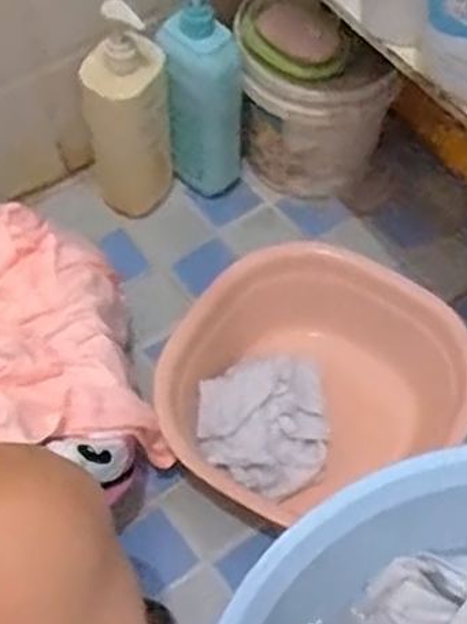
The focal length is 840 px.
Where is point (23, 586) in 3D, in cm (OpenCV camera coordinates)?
(-9.0, 11.8, 36.1)

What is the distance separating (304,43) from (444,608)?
572 mm

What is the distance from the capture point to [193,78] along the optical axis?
913 millimetres

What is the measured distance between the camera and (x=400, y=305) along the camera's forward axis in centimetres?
79.4

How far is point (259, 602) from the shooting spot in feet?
1.517

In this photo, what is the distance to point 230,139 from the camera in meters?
0.959

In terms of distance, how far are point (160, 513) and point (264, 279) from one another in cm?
24.7

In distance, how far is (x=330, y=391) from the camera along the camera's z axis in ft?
2.975

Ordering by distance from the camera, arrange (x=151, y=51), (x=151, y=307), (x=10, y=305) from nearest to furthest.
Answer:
(x=10, y=305) < (x=151, y=51) < (x=151, y=307)

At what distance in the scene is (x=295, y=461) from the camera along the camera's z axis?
0.819m

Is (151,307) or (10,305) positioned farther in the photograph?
(151,307)

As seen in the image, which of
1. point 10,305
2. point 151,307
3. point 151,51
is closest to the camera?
point 10,305

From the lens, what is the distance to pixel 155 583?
2.483 feet

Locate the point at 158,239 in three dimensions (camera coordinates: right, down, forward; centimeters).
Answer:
(-8.5, -8.1, 99.6)

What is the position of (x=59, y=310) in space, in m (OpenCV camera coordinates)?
(-0.152, 0.001, 0.763)

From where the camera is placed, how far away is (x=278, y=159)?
0.964 meters

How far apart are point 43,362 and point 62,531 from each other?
355 millimetres

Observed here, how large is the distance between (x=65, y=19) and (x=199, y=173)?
7.96 inches

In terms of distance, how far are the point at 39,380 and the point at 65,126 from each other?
38.1 cm

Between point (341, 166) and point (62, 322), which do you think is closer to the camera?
point (62, 322)

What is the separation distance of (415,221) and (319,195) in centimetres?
11.6

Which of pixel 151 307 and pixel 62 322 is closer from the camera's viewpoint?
pixel 62 322

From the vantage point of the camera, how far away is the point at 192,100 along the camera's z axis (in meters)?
0.937
